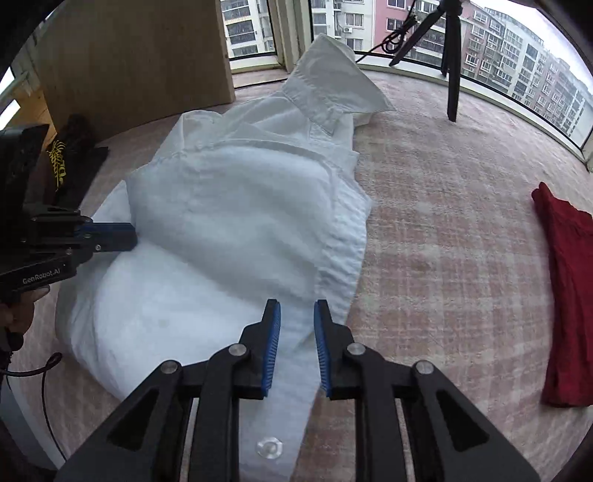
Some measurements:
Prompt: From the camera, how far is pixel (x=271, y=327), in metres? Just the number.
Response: 0.093

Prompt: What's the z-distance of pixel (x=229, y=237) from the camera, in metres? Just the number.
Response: 0.141

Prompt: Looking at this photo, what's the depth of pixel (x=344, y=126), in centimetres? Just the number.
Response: 19.3

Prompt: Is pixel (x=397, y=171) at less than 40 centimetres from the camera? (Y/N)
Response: Y

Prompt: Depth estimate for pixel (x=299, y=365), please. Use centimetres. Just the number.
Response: 10.9

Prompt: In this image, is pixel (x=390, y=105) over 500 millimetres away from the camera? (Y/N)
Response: N

